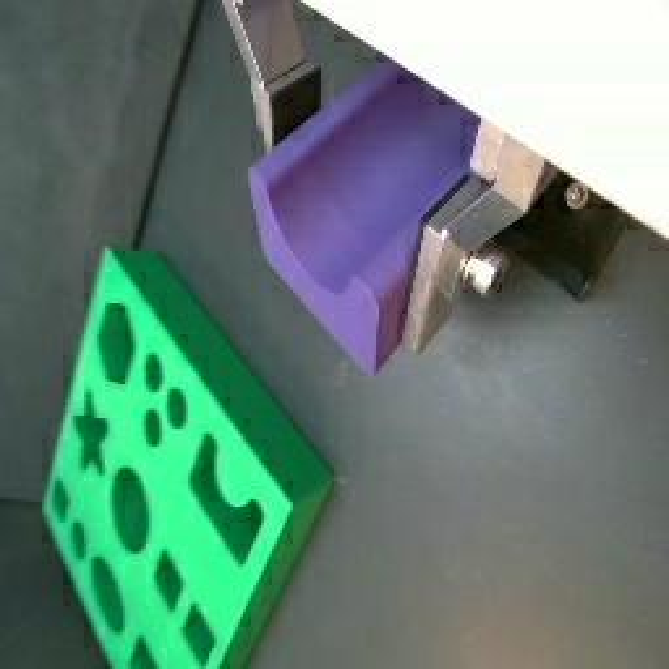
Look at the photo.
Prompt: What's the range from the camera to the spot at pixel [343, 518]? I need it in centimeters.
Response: Approximately 27.8cm.

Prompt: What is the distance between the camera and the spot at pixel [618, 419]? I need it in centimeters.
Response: Approximately 19.4cm.

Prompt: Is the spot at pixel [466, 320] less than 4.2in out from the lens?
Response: No.

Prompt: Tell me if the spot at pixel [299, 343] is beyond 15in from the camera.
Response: No.

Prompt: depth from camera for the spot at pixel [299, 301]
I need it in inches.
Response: Approximately 11.5in.

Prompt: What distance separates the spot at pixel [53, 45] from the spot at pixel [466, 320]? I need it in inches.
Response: Approximately 13.7in.

